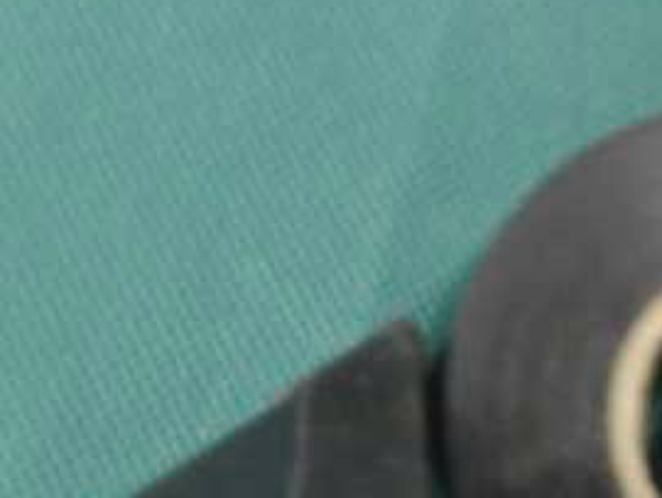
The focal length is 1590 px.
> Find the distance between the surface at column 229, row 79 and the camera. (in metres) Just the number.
0.176
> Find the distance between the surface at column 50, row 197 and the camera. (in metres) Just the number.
0.171
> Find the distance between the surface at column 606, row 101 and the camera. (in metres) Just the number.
0.178
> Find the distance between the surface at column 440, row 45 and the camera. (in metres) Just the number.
0.178
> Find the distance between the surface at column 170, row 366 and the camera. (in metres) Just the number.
0.168
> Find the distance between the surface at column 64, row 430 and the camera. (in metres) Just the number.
0.165
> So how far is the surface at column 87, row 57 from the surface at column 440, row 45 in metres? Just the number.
0.039
